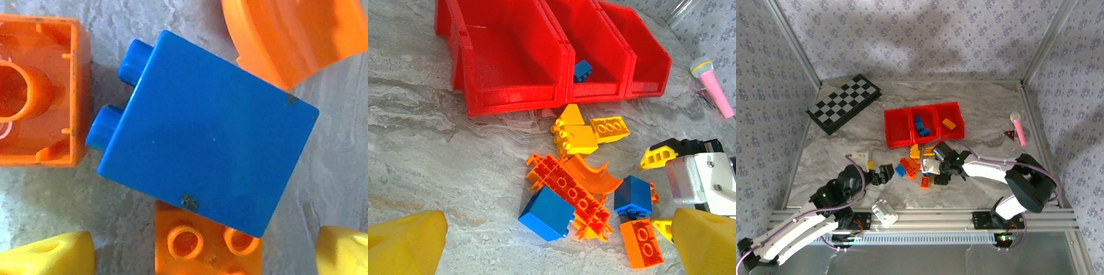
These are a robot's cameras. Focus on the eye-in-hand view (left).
Q: From the jaws, how far left or right is the small orange brick located at <209, 274>?
A: right: 1 millimeter
Q: How far must the fingertips go to be at the blue brick located at <205, 164>?
A: 38 millimeters
Q: Need depth of the small orange brick located at <209, 274> from the camera.
A: 90 millimeters
